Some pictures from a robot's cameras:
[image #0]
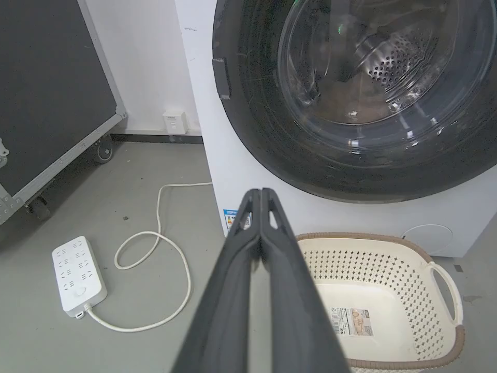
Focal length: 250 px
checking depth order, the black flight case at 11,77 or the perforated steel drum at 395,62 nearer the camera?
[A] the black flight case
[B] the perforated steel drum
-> [B]
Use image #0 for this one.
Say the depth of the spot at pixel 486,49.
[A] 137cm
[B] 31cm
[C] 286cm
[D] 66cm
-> [B]
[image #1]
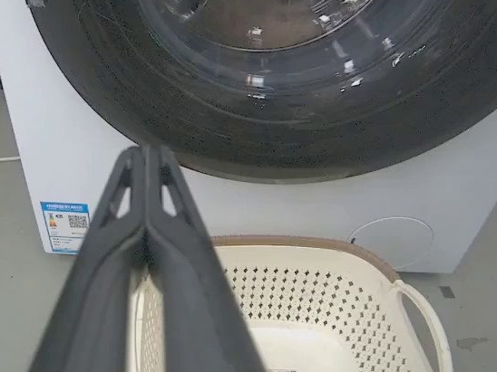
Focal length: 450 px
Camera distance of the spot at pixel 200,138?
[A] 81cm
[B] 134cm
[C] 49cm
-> [C]
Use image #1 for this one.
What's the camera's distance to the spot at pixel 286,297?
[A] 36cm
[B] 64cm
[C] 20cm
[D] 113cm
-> [B]
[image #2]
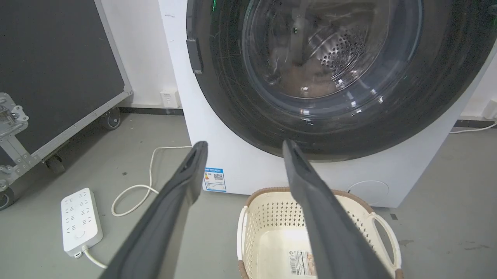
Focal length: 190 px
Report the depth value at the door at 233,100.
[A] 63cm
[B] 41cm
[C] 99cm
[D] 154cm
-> [B]
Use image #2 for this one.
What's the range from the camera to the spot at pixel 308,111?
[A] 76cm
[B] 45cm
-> [B]
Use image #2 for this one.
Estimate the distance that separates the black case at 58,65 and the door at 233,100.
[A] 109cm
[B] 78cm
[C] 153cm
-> [B]
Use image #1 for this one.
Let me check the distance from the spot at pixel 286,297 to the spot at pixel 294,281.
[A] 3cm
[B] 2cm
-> [A]
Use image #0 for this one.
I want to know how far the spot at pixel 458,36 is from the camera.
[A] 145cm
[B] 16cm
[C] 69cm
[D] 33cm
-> [D]
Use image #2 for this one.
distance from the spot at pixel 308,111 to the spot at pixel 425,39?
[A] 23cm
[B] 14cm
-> [A]
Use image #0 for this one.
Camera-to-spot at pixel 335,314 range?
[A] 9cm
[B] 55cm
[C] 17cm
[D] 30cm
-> [B]
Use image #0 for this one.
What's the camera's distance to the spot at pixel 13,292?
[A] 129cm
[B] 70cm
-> [B]
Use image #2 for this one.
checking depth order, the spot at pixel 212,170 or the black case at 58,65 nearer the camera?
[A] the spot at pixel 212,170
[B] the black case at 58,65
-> [A]
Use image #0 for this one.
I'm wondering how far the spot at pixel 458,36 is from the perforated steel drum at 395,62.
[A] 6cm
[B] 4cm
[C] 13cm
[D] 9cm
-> [D]
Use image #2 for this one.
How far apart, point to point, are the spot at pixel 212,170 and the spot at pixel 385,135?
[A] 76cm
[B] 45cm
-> [B]
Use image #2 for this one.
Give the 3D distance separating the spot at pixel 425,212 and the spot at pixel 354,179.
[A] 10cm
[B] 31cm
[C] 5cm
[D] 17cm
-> [B]
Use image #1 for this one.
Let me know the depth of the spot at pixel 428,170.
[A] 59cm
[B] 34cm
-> [A]
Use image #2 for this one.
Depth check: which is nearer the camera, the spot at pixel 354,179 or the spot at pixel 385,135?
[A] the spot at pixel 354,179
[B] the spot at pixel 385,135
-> [B]
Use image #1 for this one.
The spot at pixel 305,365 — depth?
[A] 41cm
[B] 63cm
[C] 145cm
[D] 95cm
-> [B]
